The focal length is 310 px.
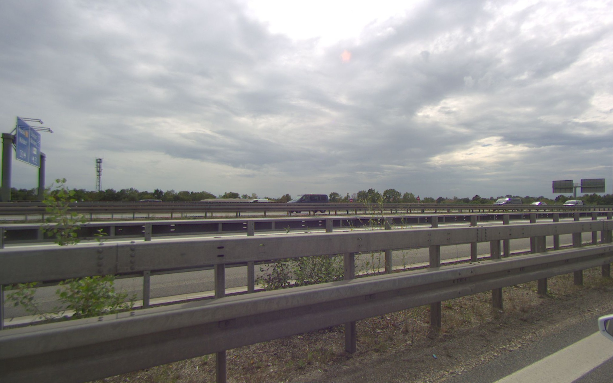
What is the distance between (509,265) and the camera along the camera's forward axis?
162 inches

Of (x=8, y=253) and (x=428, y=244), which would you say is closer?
(x=428, y=244)

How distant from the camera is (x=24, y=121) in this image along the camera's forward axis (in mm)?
33558

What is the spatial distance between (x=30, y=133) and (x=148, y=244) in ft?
130

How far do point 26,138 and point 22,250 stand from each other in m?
37.3

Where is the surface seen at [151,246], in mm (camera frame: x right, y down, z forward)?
(-4179, 1354, 8372)

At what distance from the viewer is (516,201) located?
38.8 metres

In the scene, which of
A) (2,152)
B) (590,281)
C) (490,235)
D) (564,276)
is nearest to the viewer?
(490,235)

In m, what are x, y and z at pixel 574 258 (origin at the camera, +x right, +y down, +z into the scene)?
(4.17, 0.97, 4.92)

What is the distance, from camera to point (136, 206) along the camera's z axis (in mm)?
17780

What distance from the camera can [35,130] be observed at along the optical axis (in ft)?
124

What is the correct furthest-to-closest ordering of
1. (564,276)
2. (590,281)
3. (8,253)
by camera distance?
(8,253), (564,276), (590,281)

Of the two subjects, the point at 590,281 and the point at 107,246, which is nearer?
the point at 590,281

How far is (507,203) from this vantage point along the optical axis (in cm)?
3726

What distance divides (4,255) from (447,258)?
32.7 ft

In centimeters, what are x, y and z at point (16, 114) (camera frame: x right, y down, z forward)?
(-2891, -756, 3104)

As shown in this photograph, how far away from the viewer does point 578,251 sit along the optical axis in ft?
16.6

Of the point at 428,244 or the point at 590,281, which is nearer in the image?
the point at 428,244

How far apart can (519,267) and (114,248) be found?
28.3 ft

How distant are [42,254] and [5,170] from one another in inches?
1258

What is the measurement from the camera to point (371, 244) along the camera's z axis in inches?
122

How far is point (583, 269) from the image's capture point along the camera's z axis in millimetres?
6644

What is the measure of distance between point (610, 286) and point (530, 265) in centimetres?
249
